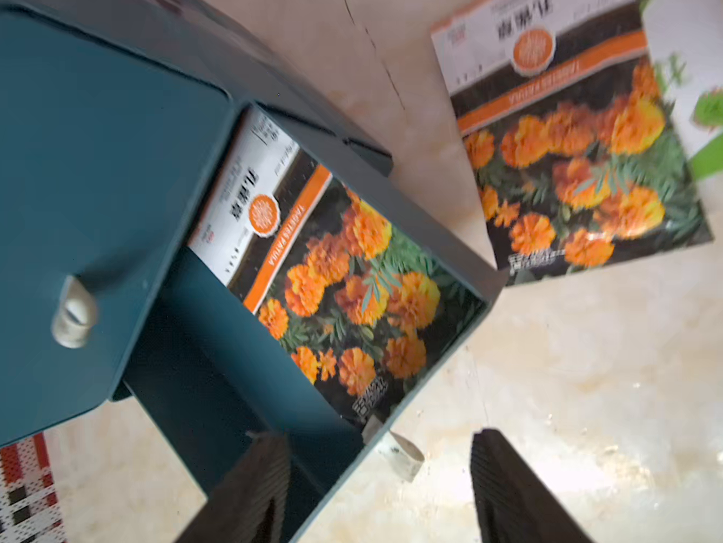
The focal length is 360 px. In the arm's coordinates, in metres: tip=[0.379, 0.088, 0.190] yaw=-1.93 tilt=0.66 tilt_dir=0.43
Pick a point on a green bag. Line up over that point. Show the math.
Green bag: pixel (716, 92)
Spot straight below the gripper: (500, 331)
Gap right in the picture ~ 0.109 m
Gap up in the picture ~ 0.131 m
Picture right, in the arm's axes = (cos(yaw), sin(yaw)) = (cos(-1.93), sin(-1.93)) = (-0.352, -0.936)
Picture up, in the arm's axes = (-sin(yaw), cos(yaw)) = (0.936, -0.352)
Move = gap right * picture right + gap up * picture up = 0.109 * (-0.352, -0.936) + 0.131 * (0.936, -0.352) = (0.084, -0.148) m
Target = tip + move = (0.379, 0.088) + (0.084, -0.148) = (0.463, -0.060) m
Length of the move = sqrt(0.084**2 + (-0.148)**2) = 0.170 m
Lined up before moving (within 0.02 m)? 0.170 >= 0.02, so no
